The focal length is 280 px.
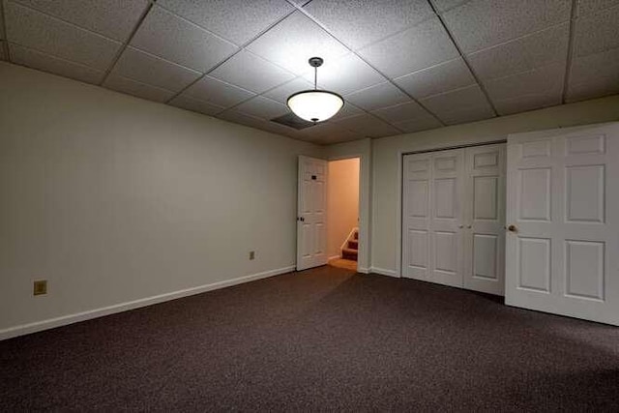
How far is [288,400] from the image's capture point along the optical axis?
167 centimetres

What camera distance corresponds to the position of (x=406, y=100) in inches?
121

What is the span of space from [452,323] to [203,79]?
3405 millimetres

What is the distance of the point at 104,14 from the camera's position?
5.79 feet

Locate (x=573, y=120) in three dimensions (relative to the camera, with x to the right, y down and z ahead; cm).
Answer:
(295, -96, 310)

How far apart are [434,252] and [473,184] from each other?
114 cm

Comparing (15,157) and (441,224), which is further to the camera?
(441,224)

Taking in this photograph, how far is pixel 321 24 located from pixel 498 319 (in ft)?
10.5

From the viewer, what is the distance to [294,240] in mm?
4848

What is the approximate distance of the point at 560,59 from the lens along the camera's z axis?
7.24 ft

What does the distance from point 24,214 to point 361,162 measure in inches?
167

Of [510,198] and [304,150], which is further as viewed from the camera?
[304,150]

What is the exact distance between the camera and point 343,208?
20.3ft

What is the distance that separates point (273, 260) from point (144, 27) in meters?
3.41

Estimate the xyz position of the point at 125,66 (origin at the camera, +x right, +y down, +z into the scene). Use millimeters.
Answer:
(-1605, -1222, 2418)

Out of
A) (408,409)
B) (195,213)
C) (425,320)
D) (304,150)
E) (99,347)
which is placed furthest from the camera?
(304,150)

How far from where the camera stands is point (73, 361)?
2053 millimetres

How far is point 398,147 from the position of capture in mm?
4523

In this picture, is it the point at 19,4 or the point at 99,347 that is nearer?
the point at 19,4

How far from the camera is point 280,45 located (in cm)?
207

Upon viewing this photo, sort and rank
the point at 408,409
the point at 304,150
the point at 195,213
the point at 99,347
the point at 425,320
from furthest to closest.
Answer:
the point at 304,150 → the point at 195,213 → the point at 425,320 → the point at 99,347 → the point at 408,409

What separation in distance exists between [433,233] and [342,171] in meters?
2.52

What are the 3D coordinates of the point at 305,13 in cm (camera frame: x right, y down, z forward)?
(-3, -120, 172)
